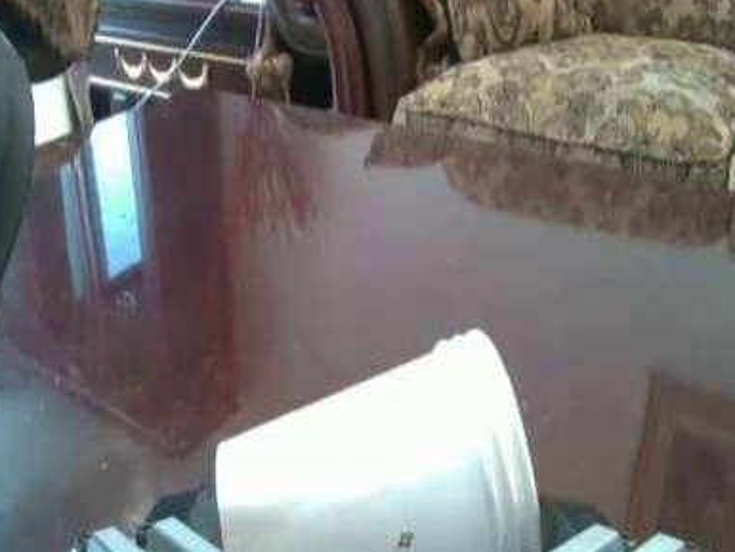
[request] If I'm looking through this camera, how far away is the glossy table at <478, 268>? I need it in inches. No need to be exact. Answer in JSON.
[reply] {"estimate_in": 19}
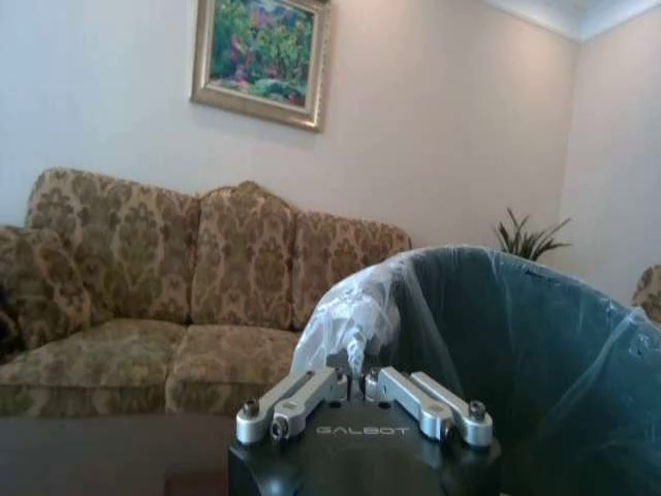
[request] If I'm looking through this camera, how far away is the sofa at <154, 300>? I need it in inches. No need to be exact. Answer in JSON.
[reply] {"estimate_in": 67}
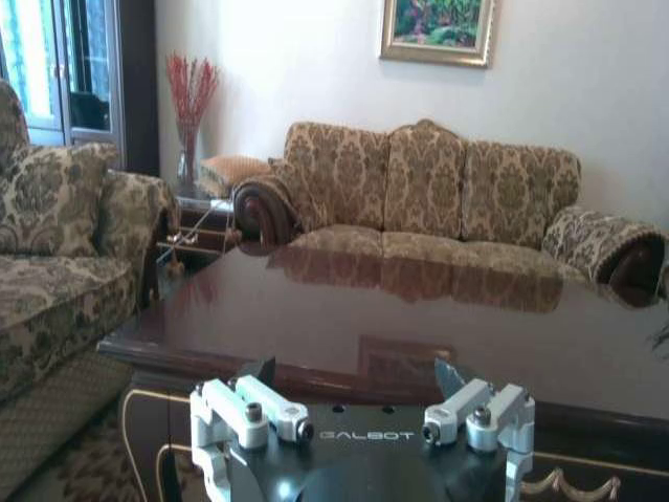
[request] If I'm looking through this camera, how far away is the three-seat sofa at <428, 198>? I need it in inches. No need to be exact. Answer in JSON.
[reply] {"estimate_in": 94}
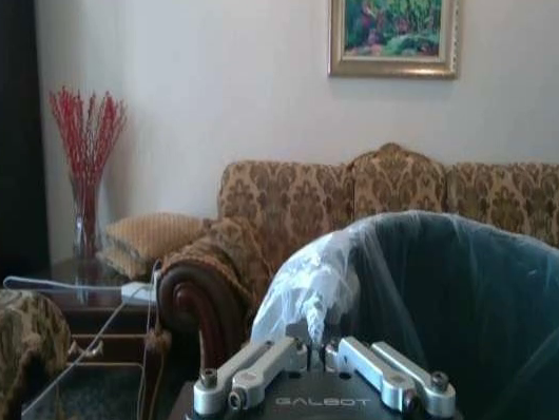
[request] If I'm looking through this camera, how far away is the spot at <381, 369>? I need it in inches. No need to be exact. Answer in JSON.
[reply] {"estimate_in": 7}
